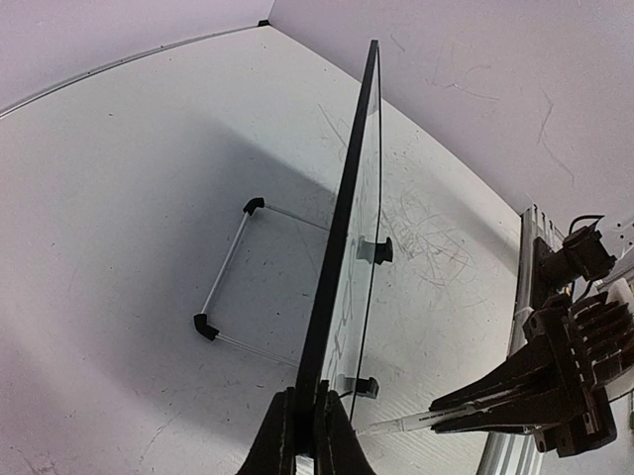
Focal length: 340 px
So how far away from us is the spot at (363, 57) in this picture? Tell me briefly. Roughly 655 mm.
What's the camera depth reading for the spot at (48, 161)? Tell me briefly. It's about 291 mm away.
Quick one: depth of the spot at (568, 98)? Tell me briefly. 476 mm.
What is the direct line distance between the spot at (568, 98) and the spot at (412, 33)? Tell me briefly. My estimate is 334 mm.
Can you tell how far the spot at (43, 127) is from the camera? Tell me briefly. Around 310 mm.
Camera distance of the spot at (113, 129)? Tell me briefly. The spot at (113, 129) sits about 351 mm away.
